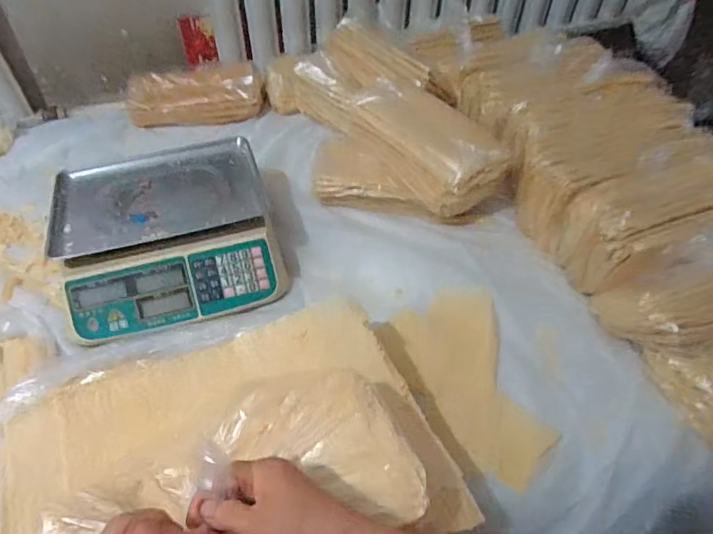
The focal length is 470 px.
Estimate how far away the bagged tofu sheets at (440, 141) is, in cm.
86.6
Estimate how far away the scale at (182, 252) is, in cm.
78.3
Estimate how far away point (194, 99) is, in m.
1.087
